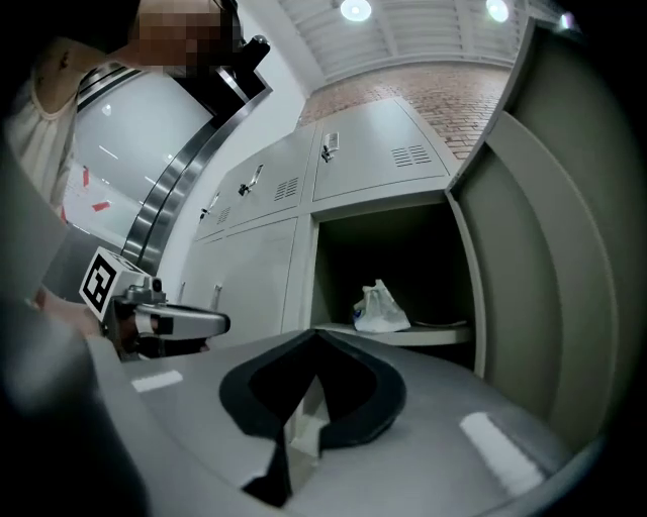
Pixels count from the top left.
Depth estimate for the bag, please. I need it in inches.
=> About 9.0 inches from the camera.
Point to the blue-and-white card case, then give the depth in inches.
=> The camera can't see the blue-and-white card case from here.
Compute the norm of the vector from pixel (428, 159) to pixel (365, 166). I need it in inches.
=> 4.9 inches or so.
